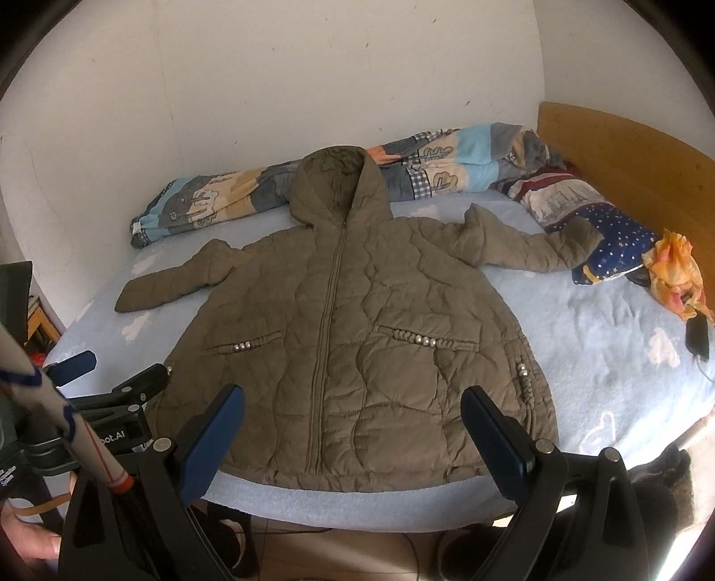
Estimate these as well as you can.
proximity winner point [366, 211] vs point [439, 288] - Point [439, 288].
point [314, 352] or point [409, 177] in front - Point [314, 352].
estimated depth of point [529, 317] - 0.374 m.
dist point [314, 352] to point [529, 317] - 0.334 m.
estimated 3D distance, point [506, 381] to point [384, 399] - 0.141 m.
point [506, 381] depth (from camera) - 0.267 m.
